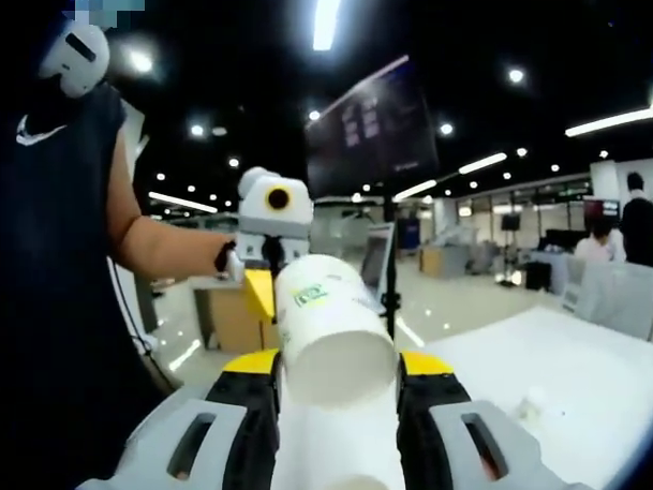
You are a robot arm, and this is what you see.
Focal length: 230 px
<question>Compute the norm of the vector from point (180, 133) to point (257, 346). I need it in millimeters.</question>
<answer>Roughly 3298 millimeters.</answer>
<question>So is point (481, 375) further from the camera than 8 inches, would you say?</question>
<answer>Yep.</answer>
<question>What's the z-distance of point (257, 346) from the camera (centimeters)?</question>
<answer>Roughly 193.9 centimeters.</answer>
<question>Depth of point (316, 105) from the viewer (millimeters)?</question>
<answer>Roughly 2635 millimeters.</answer>
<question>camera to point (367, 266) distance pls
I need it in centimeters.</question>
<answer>Roughly 83.6 centimeters.</answer>
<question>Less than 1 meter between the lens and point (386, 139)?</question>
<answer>Yep.</answer>
